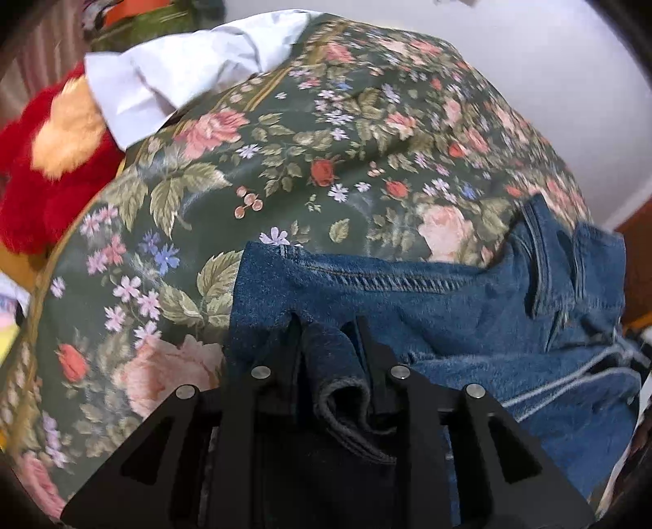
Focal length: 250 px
Verify: the spot at (405, 203) has smaller depth from the camera than the spot at (523, 386).
(A) No (B) Yes
(A) No
Find the depth of the spot at (348, 206).
(A) 546 mm (B) 965 mm (C) 309 mm (D) 175 mm
(D) 175 mm
Check if the spot at (306, 68) is closer to camera than the spot at (167, 261).
(A) Yes (B) No
(B) No
Tell me which of the spot at (410, 159) and the spot at (347, 135) is more distant from the lens.
(A) the spot at (347, 135) (B) the spot at (410, 159)
(B) the spot at (410, 159)
The spot at (523, 386) from the spot at (348, 206), distance?
(A) 102 mm (B) 176 mm (C) 526 mm (D) 304 mm
(B) 176 mm
